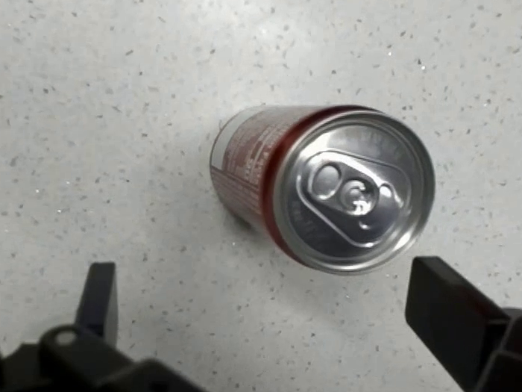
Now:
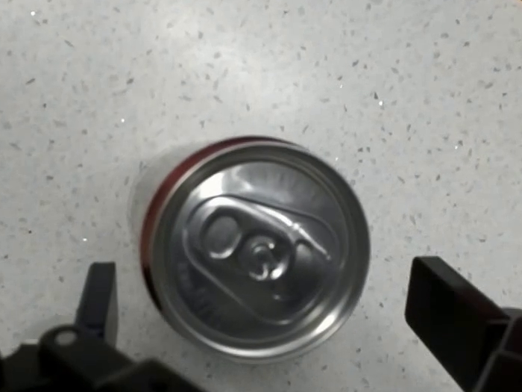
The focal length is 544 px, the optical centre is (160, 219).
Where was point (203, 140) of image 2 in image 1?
[273, 102]
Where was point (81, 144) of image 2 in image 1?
[171, 106]
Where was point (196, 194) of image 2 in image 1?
[308, 150]
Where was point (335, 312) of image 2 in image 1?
[407, 235]
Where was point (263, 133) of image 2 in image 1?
[323, 95]
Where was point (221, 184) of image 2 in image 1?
[326, 142]
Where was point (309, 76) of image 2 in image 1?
[363, 45]
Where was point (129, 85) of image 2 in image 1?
[211, 55]
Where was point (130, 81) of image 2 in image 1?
[213, 51]
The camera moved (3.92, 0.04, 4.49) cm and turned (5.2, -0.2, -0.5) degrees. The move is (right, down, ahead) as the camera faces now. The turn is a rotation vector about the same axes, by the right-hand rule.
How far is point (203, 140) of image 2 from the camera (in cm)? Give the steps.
In image 1: (273, 102)
Lens distortion: small
Corrected for the turn = (273, 102) rotated by (-5.2, 0.2, 0.5) degrees = (274, 154)
Shift in x = 274 - 203 = 71 px
Pixels from centre = 274 - 160 = 114 px
Depth = (focal length × move right - pixels from centre × move ahead) / shift = (544 × 3.92 - 114 × 4.49) / 71 = (2132.48 - 511.86) / 71 = 1620.62 / 71 = 22.8 cm
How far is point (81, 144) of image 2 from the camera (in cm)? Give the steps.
In image 1: (171, 106)
Lens distortion: small
Corrected for the turn = (171, 106) rotated by (-5.2, 0.2, 0.5) degrees = (173, 157)
Shift in x = 173 - 81 = 92 px
Pixels from centre = 173 - 160 = 13 px
Depth = (focal length × move right - pixels from centre × move ahead) / shift = (544 × 3.92 - 13 × 4.49) / 92 = (2132.48 - 58.37) / 92 = 2074.11 / 92 = 22.5 cm
